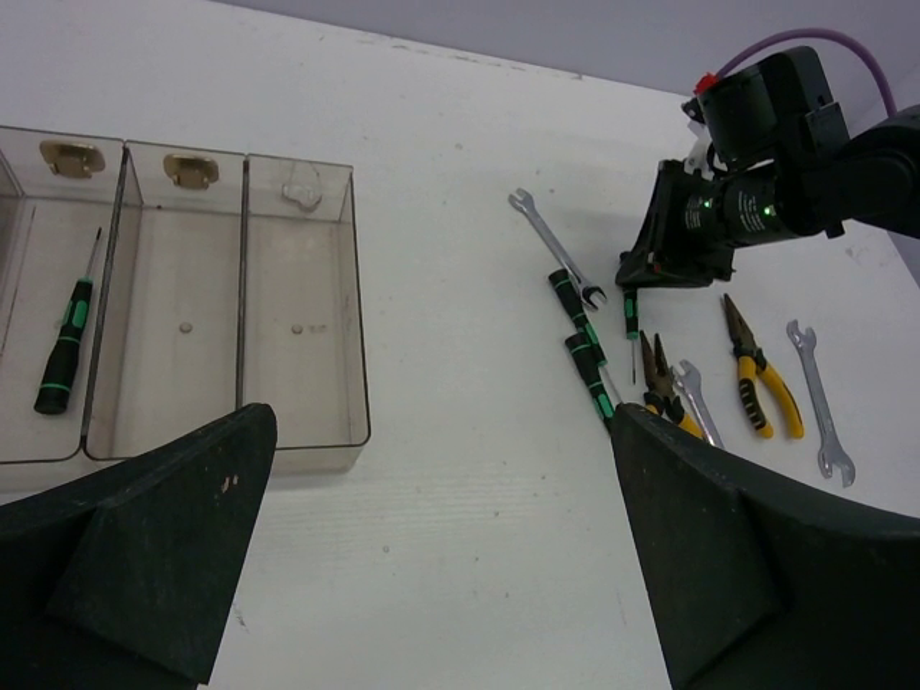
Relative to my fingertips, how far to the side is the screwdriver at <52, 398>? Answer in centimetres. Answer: left 24.8
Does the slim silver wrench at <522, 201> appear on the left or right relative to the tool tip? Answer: right
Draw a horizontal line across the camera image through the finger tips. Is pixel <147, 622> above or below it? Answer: below
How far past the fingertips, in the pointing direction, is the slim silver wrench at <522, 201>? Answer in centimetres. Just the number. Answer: 39.1
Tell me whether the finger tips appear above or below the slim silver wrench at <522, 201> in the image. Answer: below
